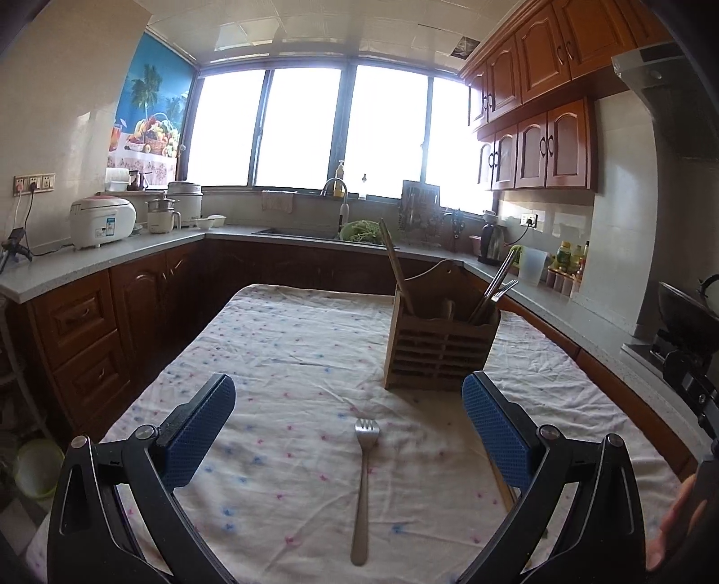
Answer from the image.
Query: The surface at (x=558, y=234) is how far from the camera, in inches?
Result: 47.7
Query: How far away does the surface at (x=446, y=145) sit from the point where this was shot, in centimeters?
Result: 187.7
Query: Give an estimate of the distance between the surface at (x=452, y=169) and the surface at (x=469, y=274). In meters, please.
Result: 1.117
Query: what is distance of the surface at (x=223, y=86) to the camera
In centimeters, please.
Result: 173.7
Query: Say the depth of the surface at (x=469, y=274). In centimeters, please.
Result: 129.2
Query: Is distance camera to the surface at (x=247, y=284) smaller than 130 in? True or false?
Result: True.
